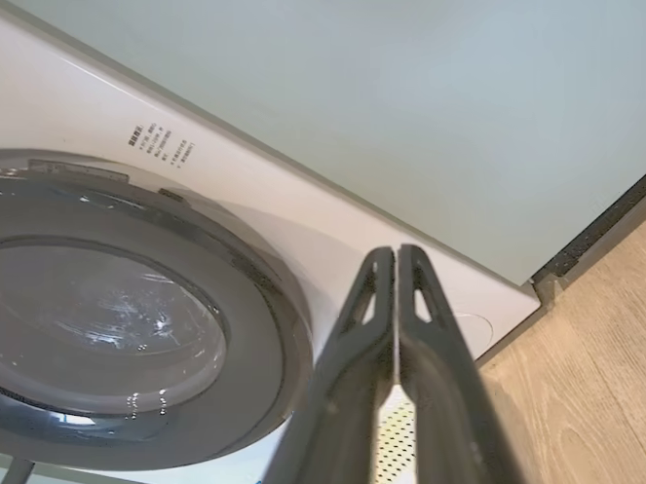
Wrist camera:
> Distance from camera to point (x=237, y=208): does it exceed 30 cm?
yes
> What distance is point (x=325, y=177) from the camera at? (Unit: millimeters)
456
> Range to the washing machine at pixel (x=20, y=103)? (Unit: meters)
0.399
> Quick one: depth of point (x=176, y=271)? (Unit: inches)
19.8
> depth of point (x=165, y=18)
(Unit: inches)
14.2
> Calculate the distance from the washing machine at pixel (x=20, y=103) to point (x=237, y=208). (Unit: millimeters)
188
